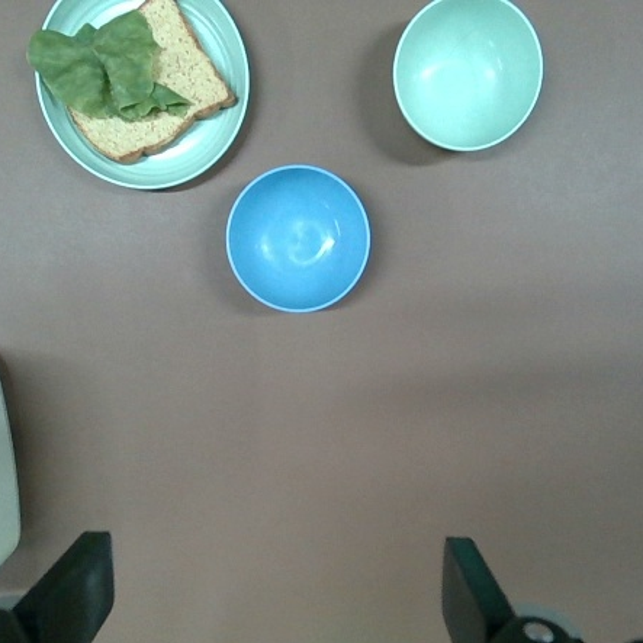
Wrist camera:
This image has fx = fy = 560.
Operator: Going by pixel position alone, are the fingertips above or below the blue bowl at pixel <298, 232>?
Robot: below
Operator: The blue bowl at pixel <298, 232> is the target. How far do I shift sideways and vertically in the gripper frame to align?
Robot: left: 1 cm; up: 15 cm
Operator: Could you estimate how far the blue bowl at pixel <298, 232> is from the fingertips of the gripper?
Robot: 45 cm
